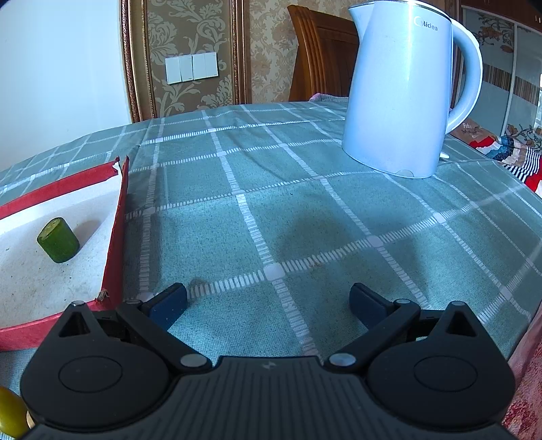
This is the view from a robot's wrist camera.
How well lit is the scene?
Brightly and clearly lit

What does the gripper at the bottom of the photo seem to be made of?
Black plastic

Is the white electric kettle @ (403, 88) in excess of 0.1 meters from the lens? True or false?
true

Need depth of the spot at pixel (426, 38) from the camera. Reply in plain English.
The depth of the spot at pixel (426, 38) is 0.18 meters.

Compared to the spot at pixel (329, 232), how much farther from the lens is the spot at pixel (94, 183)? Reply in plain English.
In this image, the spot at pixel (94, 183) is behind the spot at pixel (329, 232) by roughly 0.03 meters.

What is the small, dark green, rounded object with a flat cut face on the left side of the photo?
It appears to be a cut piece of cucumber.

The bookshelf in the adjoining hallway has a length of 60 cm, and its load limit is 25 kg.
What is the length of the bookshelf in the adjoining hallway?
60 cm

